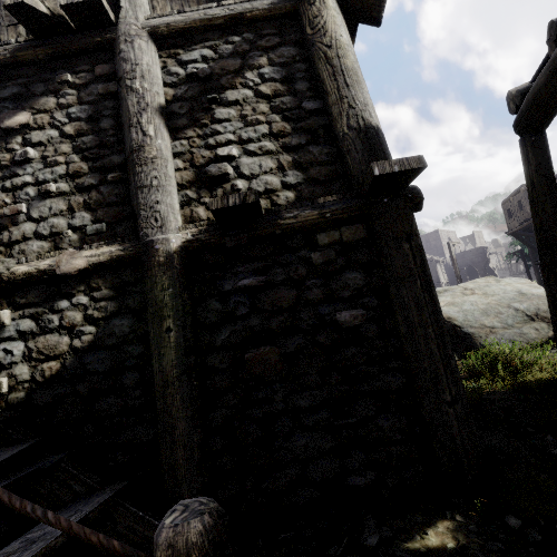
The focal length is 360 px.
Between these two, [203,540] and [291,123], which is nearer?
[203,540]

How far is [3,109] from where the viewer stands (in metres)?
4.43

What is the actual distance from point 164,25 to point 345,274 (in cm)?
384

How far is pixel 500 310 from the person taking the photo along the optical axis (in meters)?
10.8

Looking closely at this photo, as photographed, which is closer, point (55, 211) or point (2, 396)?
point (2, 396)

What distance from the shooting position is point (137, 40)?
4257 mm

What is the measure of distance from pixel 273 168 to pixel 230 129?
2.36 ft

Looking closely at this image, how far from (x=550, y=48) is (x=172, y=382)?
258 inches

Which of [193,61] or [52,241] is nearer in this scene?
[52,241]

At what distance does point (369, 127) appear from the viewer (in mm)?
3764

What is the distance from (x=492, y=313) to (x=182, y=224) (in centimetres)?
1034

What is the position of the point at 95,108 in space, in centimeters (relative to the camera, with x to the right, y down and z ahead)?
(-224, -210, 433)

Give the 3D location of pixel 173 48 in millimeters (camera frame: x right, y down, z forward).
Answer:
(-1333, -2930, 4388)

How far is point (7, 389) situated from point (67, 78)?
3.64 metres

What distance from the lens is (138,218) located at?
3.88 m

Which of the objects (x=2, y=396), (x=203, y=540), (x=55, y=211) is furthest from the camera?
(x=55, y=211)

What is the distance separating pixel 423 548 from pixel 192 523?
7.11 ft

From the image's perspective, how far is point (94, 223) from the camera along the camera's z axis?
13.2 feet

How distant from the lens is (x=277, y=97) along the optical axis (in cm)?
415

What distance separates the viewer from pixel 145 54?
167 inches

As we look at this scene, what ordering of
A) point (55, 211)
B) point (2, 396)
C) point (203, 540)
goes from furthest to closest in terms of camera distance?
1. point (55, 211)
2. point (2, 396)
3. point (203, 540)

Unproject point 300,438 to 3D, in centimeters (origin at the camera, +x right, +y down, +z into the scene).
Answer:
(22, 153, 356)

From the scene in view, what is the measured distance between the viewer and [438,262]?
4477 cm
